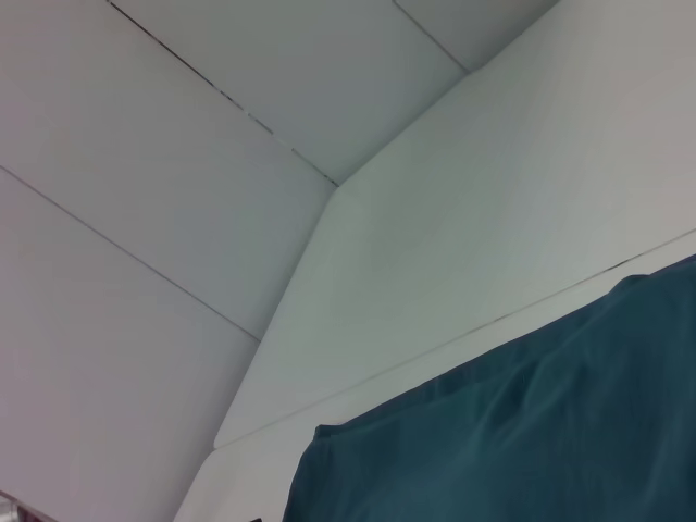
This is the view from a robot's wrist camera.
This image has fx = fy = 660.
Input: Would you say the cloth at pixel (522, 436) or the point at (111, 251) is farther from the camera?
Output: The point at (111, 251)
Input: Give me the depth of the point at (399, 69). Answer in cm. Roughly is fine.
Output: 112 centimeters
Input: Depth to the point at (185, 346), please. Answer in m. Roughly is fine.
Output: 1.04 meters
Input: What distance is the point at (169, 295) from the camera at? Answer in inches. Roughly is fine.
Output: 41 inches
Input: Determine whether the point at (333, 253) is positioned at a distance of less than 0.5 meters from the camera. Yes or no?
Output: No
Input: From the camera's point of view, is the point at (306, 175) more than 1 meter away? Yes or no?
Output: Yes
